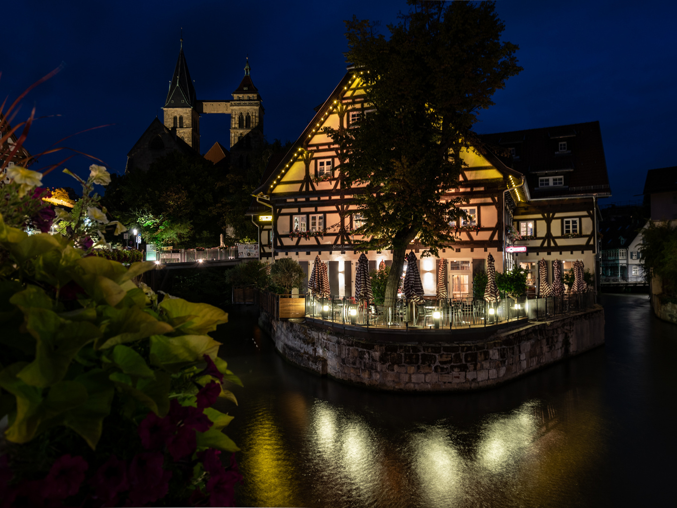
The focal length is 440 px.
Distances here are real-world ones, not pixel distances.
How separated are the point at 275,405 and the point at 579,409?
770cm

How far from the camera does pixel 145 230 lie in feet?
127

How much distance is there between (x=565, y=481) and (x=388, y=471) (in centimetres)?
293

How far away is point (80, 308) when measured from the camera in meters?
1.15

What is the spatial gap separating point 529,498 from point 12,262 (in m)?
7.80

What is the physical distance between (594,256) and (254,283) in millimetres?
21561

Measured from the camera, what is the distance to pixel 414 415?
10.6 m

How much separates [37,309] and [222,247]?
3510cm

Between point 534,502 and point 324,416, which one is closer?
point 534,502

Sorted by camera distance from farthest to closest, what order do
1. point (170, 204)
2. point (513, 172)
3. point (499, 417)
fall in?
1. point (170, 204)
2. point (513, 172)
3. point (499, 417)

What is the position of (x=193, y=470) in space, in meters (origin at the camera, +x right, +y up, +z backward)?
(-0.41, -0.62, -1.25)

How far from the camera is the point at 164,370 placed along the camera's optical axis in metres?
1.11

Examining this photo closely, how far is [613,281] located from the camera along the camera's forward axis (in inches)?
2189

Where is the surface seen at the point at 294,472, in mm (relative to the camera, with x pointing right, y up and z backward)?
(-778, -3818, -7663)

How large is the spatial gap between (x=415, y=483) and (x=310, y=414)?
397 centimetres

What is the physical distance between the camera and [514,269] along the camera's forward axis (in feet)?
62.3

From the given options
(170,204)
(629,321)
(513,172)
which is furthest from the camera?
(170,204)

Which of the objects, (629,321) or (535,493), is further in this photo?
(629,321)

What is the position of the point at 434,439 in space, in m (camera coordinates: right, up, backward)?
(2.00, -3.87, -9.21)

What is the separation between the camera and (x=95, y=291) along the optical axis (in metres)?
1.09

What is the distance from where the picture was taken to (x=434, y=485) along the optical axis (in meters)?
7.27

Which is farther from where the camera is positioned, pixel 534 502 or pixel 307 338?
pixel 307 338

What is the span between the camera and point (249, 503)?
21.6ft
